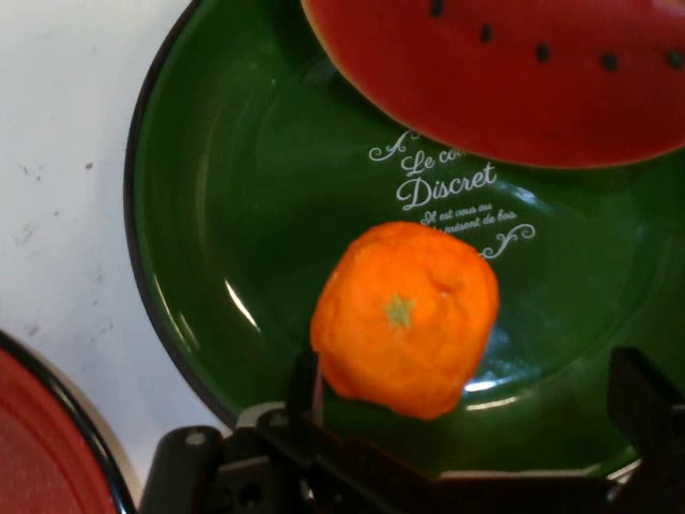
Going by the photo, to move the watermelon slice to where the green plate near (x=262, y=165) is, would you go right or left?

Left.

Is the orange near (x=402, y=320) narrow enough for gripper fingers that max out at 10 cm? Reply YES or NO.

YES.

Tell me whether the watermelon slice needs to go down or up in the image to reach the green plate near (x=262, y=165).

Down.

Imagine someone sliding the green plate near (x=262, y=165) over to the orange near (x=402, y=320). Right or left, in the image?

Right.

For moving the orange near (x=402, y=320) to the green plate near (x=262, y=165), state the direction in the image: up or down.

Up.

